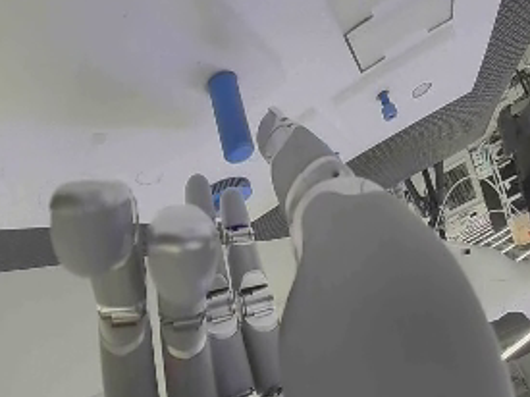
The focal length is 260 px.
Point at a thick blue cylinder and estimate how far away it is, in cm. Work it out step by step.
Pixel: (236, 139)
Endpoints: (219, 72), (242, 161)
Apparent size = √((242 − 219)² + (161 − 72)²) = 92 px
Actual size ≈ 4.5 cm
Distance = focal length × actual size ÷ apparent size = 260 × 4.5 ÷ 92 = 12.7 cm
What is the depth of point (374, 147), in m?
0.357
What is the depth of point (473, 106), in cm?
34.9
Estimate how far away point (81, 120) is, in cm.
10.7
